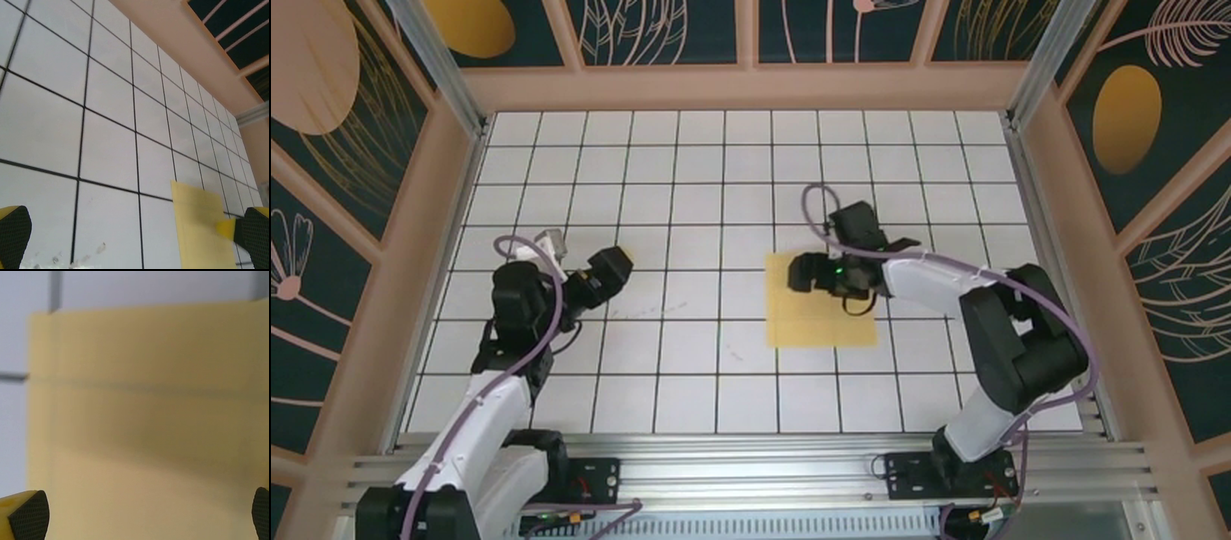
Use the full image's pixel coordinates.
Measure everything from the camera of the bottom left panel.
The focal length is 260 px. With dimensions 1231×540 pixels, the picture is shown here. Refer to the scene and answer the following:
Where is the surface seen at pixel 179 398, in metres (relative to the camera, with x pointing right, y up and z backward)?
(0.020, 0.003, -0.113)

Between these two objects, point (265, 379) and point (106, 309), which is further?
point (106, 309)

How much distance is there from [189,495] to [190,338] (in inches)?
2.73

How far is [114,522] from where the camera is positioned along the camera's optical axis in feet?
0.43

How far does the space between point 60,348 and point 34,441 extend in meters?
0.06

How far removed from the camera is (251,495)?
0.10 m

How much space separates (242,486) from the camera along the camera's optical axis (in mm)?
104

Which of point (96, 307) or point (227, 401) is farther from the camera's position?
point (96, 307)

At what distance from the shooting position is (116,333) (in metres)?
0.12

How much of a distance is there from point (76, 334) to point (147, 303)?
0.04 metres

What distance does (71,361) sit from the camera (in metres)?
0.14

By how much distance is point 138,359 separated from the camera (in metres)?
0.12

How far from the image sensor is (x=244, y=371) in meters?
0.10

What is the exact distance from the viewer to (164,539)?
121 millimetres

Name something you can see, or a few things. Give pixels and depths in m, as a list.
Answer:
- faintly creased sheet (184, 412): 0.113 m

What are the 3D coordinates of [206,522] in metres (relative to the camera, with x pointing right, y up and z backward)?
(0.032, -0.052, -0.112)

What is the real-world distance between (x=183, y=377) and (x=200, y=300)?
0.108ft

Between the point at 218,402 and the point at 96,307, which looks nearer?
the point at 218,402
